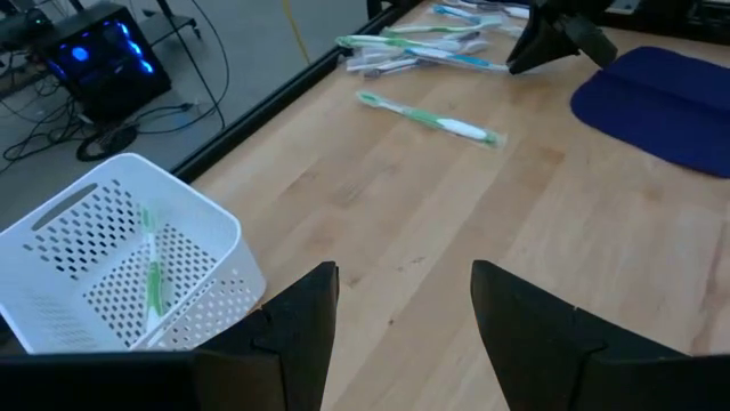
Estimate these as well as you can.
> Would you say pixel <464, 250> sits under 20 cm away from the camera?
no
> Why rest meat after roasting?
Resting lets the meat hold on to more of its juices when it is cut.
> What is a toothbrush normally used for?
Cleaning teeth
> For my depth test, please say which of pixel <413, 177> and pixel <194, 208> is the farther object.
pixel <413, 177>
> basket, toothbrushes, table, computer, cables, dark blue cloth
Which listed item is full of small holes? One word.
Basket
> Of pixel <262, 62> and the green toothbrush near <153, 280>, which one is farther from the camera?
pixel <262, 62>
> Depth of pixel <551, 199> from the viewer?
about 35.7 cm
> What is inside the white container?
A green and white toothbrush is inside the white container.
